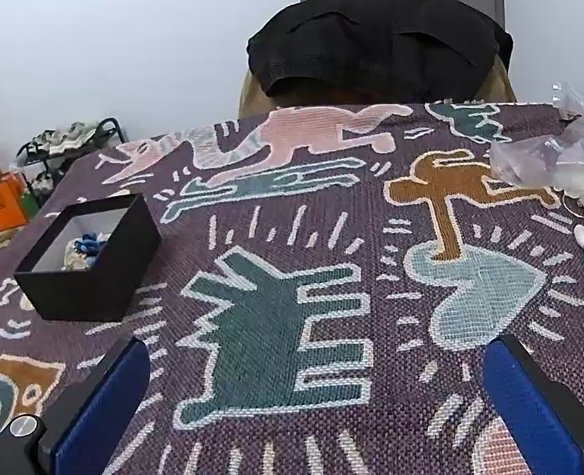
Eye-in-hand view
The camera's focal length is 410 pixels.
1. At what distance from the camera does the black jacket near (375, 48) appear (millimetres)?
676 mm
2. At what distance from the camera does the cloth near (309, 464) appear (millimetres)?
201 mm
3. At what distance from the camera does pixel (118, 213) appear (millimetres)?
394 mm
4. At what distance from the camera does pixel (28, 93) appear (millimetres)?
1820 mm
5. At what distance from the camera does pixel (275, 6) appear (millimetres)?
1537 mm
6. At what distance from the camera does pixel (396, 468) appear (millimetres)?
188 mm
